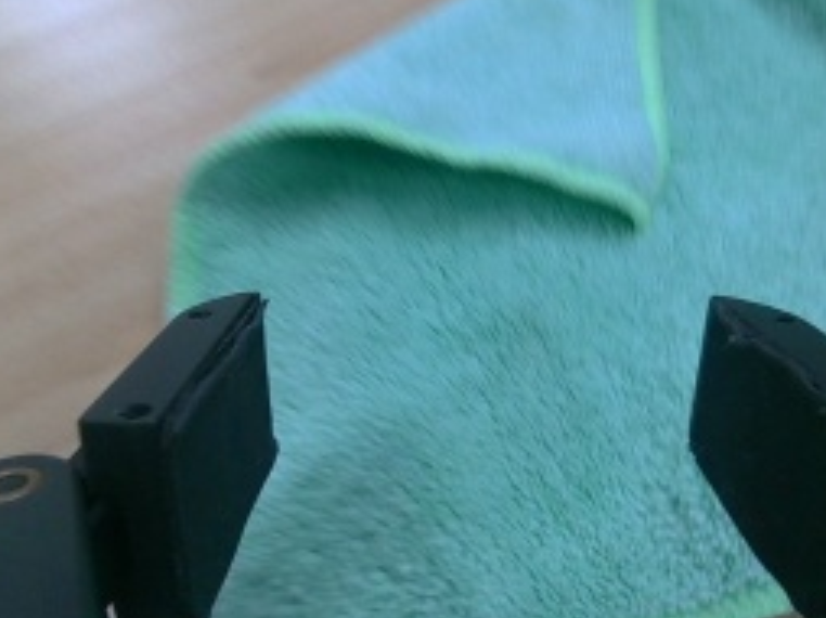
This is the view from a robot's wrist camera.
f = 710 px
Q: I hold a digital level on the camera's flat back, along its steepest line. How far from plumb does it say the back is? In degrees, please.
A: around 58°
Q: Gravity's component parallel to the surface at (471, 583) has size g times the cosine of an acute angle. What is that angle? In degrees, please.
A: around 88°
